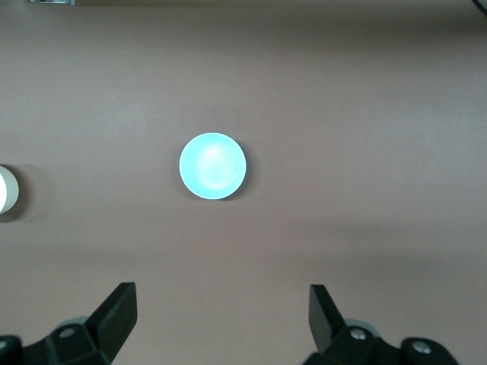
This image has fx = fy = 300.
[request] Project the fingertip-to-blue bowl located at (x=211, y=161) vector onto the approach axis: how long is it (m)?
[reply] 0.419 metres
[request] What left-right and up-down translation of the end effector aligns it with the blue bowl, leaving depth alone (m)?
[reply] 0.050 metres to the left, 0.055 metres up
